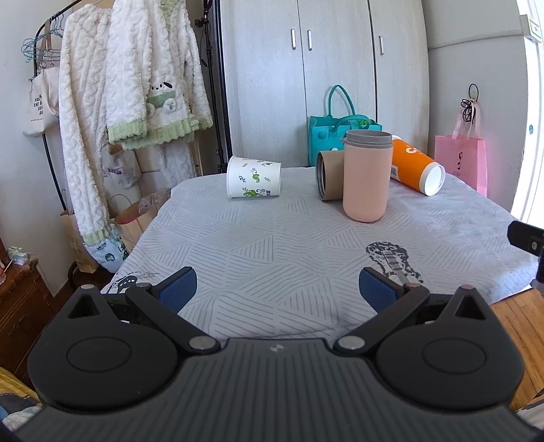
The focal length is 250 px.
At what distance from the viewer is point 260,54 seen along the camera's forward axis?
0.927 meters

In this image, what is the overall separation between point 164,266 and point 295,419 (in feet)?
0.823

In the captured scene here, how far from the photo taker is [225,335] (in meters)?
0.172

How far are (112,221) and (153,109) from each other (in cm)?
61.1

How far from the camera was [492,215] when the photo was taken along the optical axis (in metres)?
0.302

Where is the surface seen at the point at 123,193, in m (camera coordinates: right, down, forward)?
(-0.835, -0.092, 1.226)

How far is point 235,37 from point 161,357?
1137 mm

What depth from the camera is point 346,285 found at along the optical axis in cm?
21.4

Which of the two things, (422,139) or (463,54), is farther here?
(422,139)

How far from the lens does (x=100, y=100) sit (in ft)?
2.250

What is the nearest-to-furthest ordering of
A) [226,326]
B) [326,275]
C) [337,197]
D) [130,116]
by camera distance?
[226,326], [326,275], [337,197], [130,116]

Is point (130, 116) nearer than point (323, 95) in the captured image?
Yes

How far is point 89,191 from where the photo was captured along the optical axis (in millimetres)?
699

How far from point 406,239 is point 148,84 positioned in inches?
29.06

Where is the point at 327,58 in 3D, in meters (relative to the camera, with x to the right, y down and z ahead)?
(0.235, -0.667, 0.960)

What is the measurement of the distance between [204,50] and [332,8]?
2.288 feet

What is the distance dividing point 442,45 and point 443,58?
73 mm

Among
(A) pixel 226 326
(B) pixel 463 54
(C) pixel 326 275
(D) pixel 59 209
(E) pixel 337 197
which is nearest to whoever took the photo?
(A) pixel 226 326

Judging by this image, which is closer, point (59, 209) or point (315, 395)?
point (315, 395)

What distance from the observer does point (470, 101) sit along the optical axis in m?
0.753

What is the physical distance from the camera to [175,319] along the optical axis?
7.0 cm

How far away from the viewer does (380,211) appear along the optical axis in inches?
12.21

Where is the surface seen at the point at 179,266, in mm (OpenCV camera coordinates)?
(-101, 60, 254)
